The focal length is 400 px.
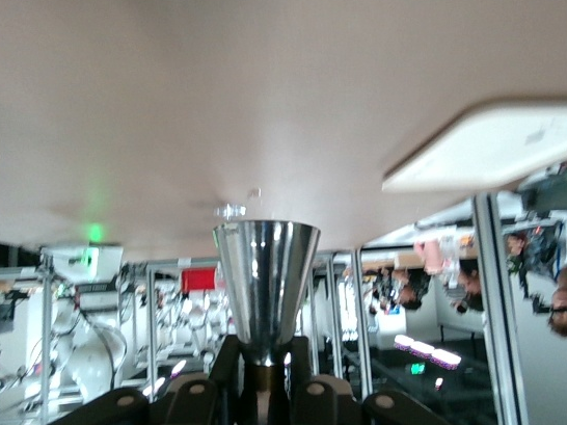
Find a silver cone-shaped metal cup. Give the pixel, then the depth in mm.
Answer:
[266,280], 136 mm

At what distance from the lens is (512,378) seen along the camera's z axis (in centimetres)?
77.1

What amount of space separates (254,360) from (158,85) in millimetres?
255

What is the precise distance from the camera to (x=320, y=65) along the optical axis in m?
0.31

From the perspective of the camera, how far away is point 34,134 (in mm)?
402

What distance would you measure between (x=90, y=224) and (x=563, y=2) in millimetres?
909

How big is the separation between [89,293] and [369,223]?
34.54 inches

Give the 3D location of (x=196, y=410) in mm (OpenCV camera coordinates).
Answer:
(-23, 53, 105)

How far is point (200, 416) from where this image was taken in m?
0.10

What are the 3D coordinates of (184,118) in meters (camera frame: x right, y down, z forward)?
(-0.095, -0.089, 0.388)

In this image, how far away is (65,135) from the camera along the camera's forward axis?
410 millimetres

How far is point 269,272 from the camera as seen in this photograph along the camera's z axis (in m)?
0.14

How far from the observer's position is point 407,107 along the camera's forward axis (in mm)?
393

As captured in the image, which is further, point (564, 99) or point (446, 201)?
point (446, 201)

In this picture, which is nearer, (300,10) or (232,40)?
(300,10)

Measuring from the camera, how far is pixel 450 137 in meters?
0.46

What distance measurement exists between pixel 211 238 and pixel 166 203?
0.54 meters
